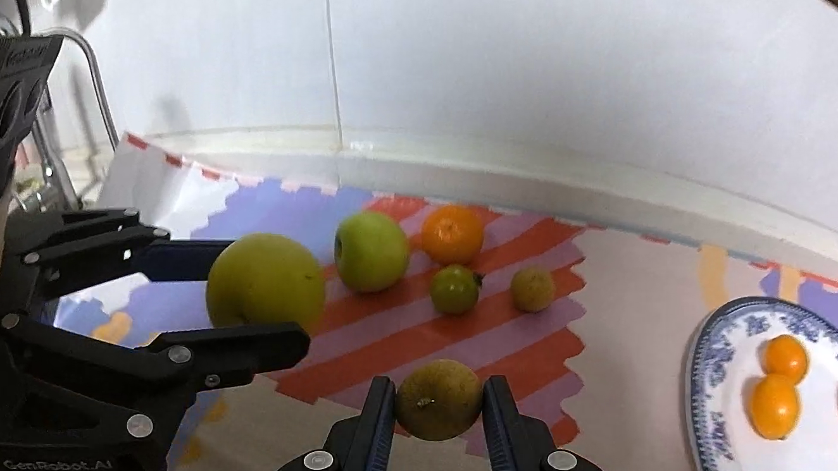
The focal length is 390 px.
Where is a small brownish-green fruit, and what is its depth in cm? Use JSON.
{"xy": [438, 401], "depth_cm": 10.2}
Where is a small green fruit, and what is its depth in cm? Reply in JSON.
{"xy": [456, 287], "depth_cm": 22.0}
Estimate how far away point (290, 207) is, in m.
0.319
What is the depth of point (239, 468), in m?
0.155
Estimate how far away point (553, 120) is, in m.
0.258
